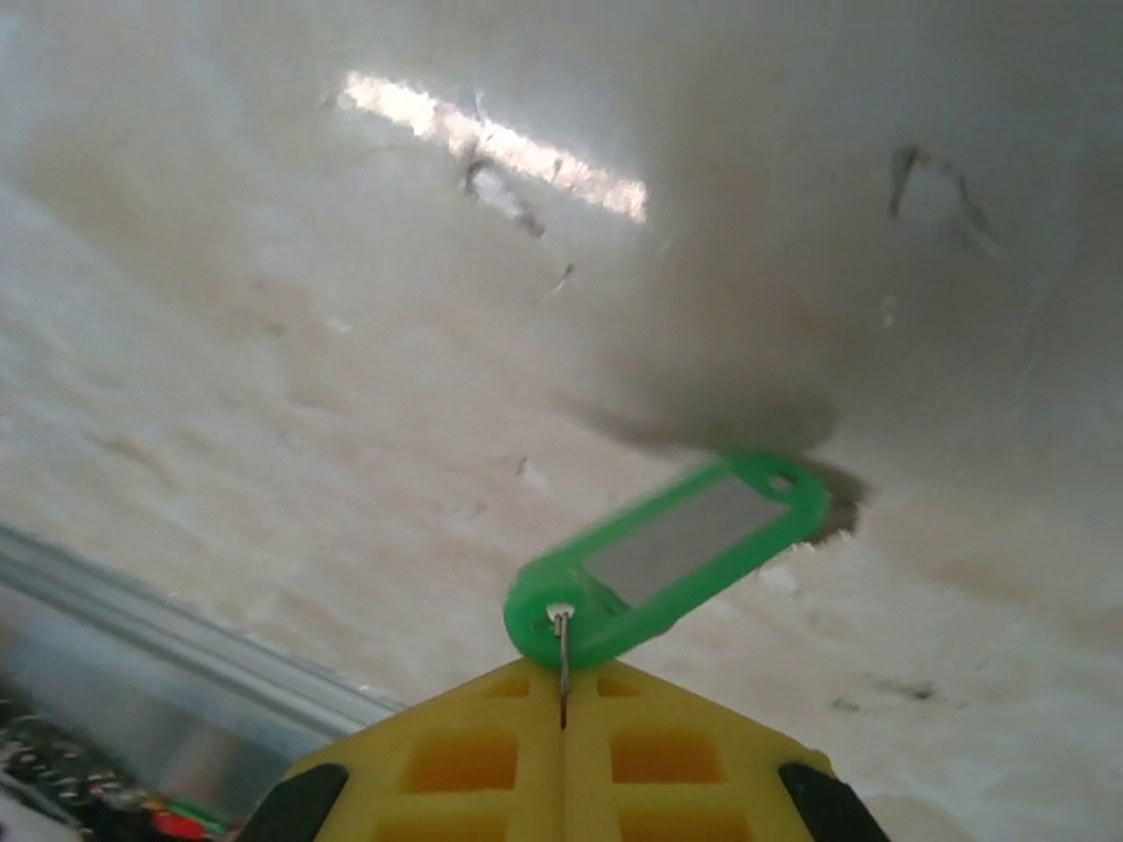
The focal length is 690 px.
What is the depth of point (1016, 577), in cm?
10.6
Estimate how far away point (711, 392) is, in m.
0.102
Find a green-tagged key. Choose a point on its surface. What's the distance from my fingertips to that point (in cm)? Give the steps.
Where the fingertips would meet: at (566, 689), depth ~ 9.3 cm
Green-tagged key: at (622, 583), depth ~ 9.6 cm
Ahead = object depth - fingertip depth = 9.6 - 9.3 = 0.3 cm
Right of the fingertips ~ 0.8 cm
Down from the fingertips ~ -1.4 cm
Straight-line distance = sqrt(ahead**2 + right**2 + down**2) = sqrt(0.3**2 + 0.8**2 + (-1.4)**2) = 1.6 cm
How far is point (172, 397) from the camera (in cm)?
15.1
